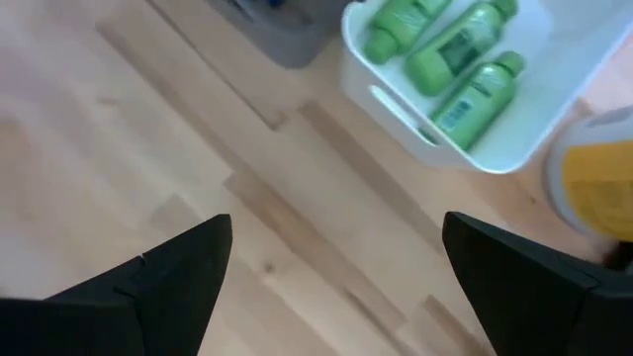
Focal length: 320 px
At what distance from the camera does the spot at 162,171 appear (cm)?

24.8 cm

How far is the spot at 543,333 from the spot at 209,188 (cm)?

22.7 cm

Estimate how far from the lens the spot at 209,188 is. Measure in cm.

25.1 cm

Which would the camera see as farther away: the spot at 543,333 or the spot at 42,280?

the spot at 42,280

What depth would a depth sensor at the camera report for the spot at 367,119 (cm)?

26.6 cm

So how far away from us is the spot at 260,233 in this picture (cm)?

25.4 cm

